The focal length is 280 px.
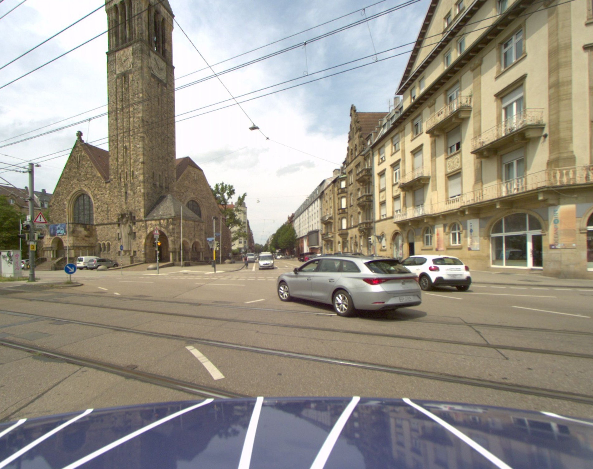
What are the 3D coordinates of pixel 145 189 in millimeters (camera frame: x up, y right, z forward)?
(6417, -21809, 38723)

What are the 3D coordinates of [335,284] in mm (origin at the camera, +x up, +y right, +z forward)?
(-1200, 855, 6863)

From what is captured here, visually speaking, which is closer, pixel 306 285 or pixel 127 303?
pixel 306 285

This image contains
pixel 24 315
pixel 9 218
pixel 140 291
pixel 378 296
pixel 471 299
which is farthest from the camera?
pixel 9 218

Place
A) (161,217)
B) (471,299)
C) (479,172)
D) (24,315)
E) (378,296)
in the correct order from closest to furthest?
(378,296), (24,315), (471,299), (479,172), (161,217)

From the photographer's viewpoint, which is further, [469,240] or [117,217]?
[117,217]

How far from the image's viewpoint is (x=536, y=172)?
1797cm

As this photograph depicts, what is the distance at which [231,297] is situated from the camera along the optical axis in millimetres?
10657

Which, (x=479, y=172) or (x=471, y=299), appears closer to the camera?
(x=471, y=299)

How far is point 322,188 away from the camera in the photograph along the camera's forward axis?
71.8 metres

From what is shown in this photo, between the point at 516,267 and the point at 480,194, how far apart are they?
5.09m

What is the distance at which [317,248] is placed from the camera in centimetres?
7651

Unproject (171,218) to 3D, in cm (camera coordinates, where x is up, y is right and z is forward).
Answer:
(218, -1710, 3672)

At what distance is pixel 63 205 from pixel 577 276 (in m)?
60.4

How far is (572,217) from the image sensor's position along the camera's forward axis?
16.4 m

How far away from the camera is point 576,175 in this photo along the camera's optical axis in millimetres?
16365

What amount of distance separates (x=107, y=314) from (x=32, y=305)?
3.97 m

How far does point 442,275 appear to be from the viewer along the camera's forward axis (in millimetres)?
11129

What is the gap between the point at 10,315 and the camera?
23.3 ft

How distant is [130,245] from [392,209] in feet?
116

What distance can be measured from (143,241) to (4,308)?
107ft

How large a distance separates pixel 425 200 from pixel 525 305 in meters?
20.4

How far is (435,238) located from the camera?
87.5 feet
